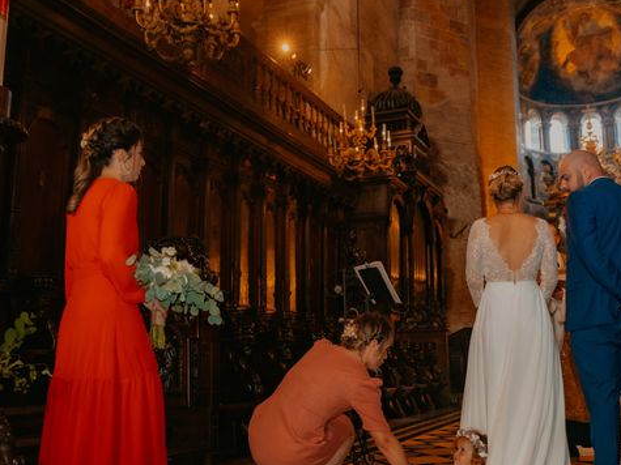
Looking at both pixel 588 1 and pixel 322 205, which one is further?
pixel 588 1

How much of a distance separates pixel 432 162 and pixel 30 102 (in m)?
12.2

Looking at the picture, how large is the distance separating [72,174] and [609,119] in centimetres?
3388

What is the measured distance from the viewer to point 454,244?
657 inches

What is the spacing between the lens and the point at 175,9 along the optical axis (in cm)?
622

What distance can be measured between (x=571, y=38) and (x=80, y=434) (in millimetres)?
35723

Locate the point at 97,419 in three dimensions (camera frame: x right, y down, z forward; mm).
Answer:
(-694, 611, 2423)

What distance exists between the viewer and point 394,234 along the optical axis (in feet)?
39.1

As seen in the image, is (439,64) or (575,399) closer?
(575,399)

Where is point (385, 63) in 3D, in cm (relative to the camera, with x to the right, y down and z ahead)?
(168, -380, 1620)

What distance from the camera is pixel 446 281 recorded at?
1615 centimetres

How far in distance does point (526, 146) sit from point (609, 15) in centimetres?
729

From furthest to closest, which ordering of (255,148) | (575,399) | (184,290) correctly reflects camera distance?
(255,148), (575,399), (184,290)

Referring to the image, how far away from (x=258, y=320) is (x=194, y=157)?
1889mm

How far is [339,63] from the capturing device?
13.5 metres

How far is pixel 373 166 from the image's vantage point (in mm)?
10637

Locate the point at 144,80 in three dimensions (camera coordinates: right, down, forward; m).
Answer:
(-1.54, -1.42, 6.83)

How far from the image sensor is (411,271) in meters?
12.5

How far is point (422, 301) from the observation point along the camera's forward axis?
1306 cm

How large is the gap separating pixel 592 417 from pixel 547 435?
24 cm

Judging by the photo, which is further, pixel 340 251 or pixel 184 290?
pixel 340 251

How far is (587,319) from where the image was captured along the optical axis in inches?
140

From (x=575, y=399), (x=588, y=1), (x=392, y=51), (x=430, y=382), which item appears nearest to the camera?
(x=575, y=399)
